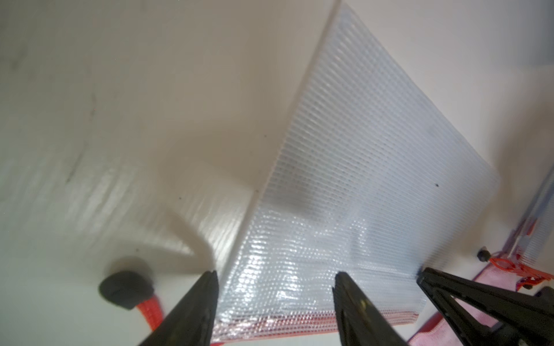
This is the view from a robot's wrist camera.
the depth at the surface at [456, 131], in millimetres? Close to 134 millimetres.
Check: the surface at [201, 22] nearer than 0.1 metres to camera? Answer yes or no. Yes
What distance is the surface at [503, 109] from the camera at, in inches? Approximately 5.8 inches.
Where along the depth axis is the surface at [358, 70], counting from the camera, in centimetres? Looks like 9.4 centimetres.
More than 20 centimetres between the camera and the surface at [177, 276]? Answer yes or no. No
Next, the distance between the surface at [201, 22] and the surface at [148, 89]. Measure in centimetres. I get 2.8 centimetres.
